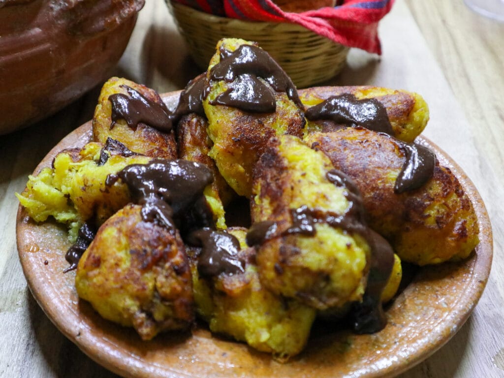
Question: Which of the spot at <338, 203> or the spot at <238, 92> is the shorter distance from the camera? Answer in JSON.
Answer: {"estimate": "spot at <338, 203>"}

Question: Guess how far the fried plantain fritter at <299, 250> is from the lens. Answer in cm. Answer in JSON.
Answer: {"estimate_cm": 30.4}

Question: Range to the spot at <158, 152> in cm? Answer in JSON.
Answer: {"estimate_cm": 39.3}

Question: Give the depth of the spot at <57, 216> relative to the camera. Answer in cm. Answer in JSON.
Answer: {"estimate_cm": 37.0}

